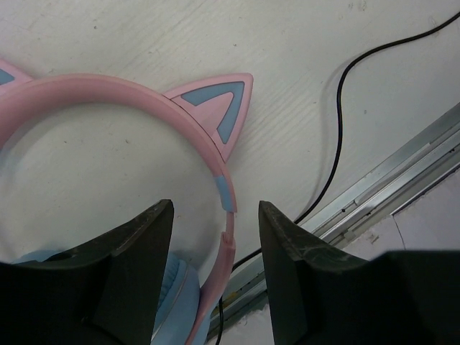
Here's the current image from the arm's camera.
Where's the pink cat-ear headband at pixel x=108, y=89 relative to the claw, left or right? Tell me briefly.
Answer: Left, that's it.
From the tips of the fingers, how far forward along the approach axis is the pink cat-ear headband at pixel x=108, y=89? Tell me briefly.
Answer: Looks like 55 millimetres.
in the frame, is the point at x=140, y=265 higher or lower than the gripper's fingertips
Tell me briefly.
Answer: The point at x=140, y=265 is lower in the frame.
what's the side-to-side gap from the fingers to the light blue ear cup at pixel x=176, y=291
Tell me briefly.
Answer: Around 23 millimetres left.
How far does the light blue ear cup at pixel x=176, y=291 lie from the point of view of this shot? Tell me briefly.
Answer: Somewhere near 169 millimetres.
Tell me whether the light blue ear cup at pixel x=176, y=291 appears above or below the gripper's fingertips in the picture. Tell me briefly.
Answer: The light blue ear cup at pixel x=176, y=291 appears below the gripper's fingertips in the picture.
